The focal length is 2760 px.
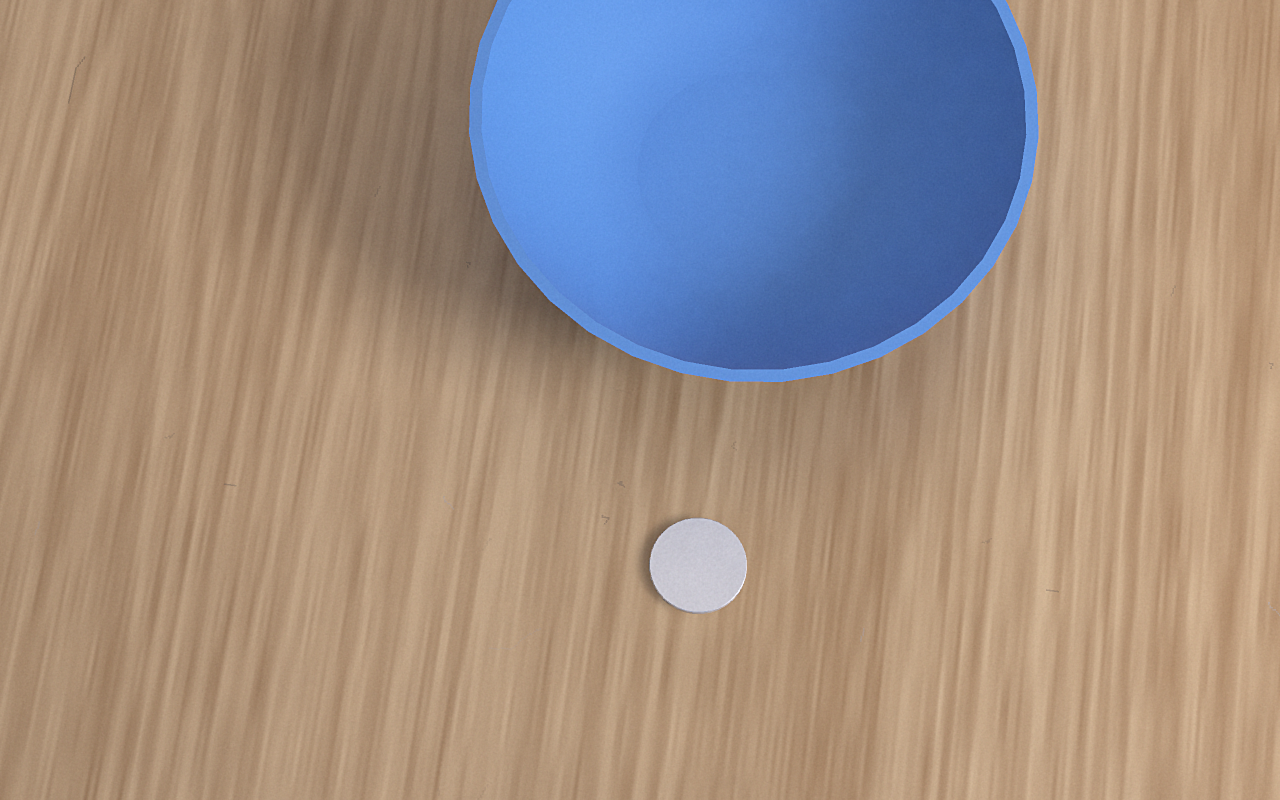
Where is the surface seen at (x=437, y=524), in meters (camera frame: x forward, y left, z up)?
(0.678, 0.050, -0.031)

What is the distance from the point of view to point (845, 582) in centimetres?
67.4

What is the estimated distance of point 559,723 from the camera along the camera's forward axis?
2.175 ft

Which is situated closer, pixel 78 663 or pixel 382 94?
pixel 78 663

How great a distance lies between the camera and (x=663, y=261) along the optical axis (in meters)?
0.694

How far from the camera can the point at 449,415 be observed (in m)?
0.686

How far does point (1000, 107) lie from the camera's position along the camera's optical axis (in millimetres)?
678

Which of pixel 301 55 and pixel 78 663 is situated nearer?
pixel 78 663

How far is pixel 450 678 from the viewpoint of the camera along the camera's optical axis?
66.6 centimetres

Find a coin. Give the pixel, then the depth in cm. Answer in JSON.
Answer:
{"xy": [698, 565], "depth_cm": 67.3}

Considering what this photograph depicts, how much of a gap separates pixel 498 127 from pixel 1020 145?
127mm

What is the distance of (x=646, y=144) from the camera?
704 millimetres

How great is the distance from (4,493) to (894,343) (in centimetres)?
22.1

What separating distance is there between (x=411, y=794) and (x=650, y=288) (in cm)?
13.8

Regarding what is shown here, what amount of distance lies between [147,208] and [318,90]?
0.053 meters

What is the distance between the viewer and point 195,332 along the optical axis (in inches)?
27.25

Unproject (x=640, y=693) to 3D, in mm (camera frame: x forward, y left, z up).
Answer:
(665, 0, -71)
